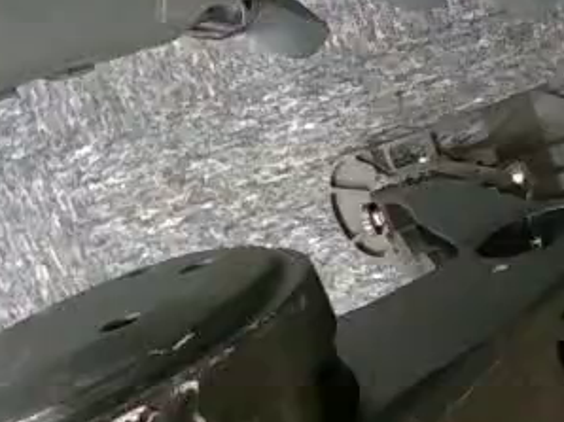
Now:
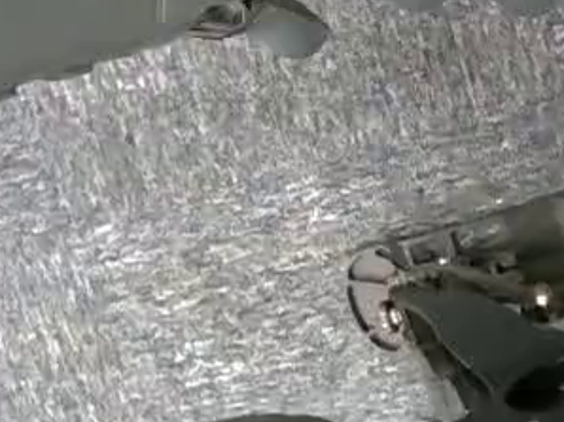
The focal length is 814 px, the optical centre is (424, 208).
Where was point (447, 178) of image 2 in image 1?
[425, 79]
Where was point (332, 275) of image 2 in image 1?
[314, 184]
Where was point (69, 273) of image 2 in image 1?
[52, 198]
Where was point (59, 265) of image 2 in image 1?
[42, 191]
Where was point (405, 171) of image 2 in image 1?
[383, 74]
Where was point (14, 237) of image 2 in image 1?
out of view
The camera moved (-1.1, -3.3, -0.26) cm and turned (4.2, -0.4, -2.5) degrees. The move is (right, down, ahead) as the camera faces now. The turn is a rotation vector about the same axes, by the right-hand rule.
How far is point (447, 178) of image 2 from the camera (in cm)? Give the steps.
Match in image 1: (425, 79)
Lens distortion: small
Corrected for the turn = (425, 79) rotated by (-4.2, 0.4, 2.5) degrees = (435, 140)
Disparity in y = 140 - 178 = -38 px
Pixels from centre = 140 - 208 = -68 px
Depth = (focal length * move down - pixels from centre * move ahead) / disparity = (814 * (-3.3) - (-68) * (-0.26)) / (-38) = (-2686.2 - 17.68) / (-38) = -2703.88 / (-38) = 71.2 cm
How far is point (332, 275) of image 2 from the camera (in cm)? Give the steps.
Match in image 1: (314, 184)
Lens distortion: small
Corrected for the turn = (314, 184) rotated by (-4.2, 0.4, 2.5) degrees = (320, 239)
Disparity in y = 239 - 275 = -36 px
Pixels from centre = 239 - 208 = 31 px
Depth = (focal length * move down - pixels from centre * move ahead) / disparity = (814 * (-3.3) - 31 * (-0.26)) / (-36) = (-2686.2 - (-8.06)) / (-36) = -2678.14 / (-36) = 74.4 cm
